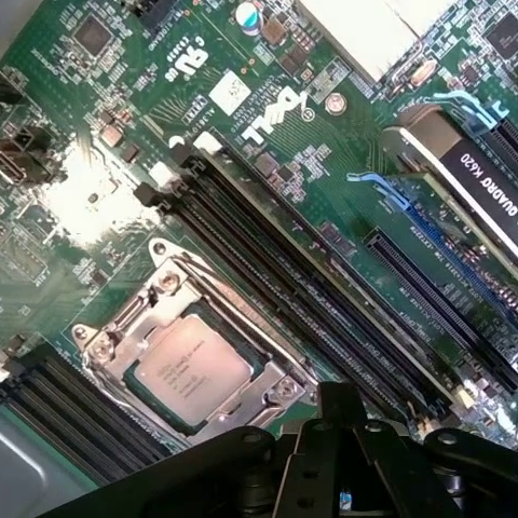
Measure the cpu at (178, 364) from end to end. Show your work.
Real size ≈ 4.0 cm
Opposite edges: (156, 342), (219, 405)
Size in pixels = √((219 - 156)² + (405 - 342)²) = 89 px
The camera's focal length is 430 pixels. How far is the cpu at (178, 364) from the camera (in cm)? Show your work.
Distance = focal length × real size / size in pixels = 430 × 4.0 / 89 = 19.3 cm
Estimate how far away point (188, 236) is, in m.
0.180
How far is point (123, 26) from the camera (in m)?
0.163
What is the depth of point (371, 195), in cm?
17.2
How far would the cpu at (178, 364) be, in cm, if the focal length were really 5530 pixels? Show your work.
Distance = focal length × real size / size in pixels = 5530 × 4.0 / 89 = 248.5 cm
